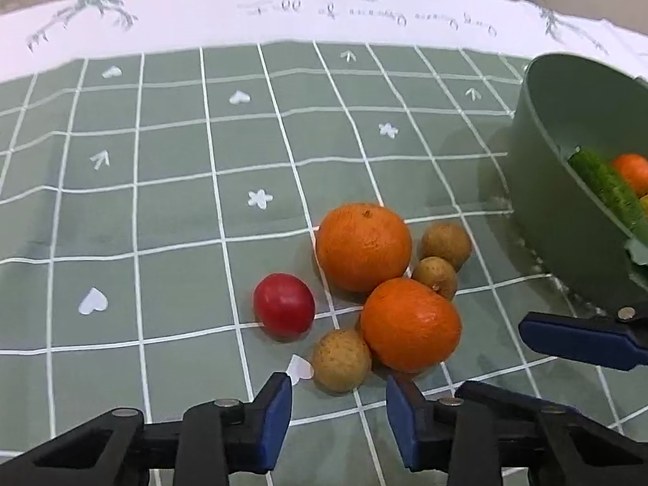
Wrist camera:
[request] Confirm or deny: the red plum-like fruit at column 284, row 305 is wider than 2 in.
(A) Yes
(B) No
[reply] (B) No
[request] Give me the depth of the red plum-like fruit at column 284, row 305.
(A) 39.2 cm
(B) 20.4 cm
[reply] (B) 20.4 cm
